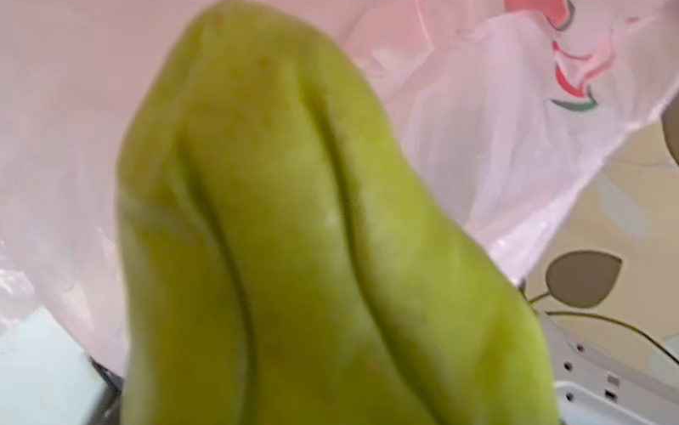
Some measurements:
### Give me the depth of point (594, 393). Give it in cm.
40 cm

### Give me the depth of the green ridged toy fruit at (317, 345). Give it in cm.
7 cm

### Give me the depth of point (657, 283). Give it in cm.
69 cm

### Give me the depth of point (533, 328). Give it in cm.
8 cm

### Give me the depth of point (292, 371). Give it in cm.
7 cm

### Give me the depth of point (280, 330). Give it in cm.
7 cm

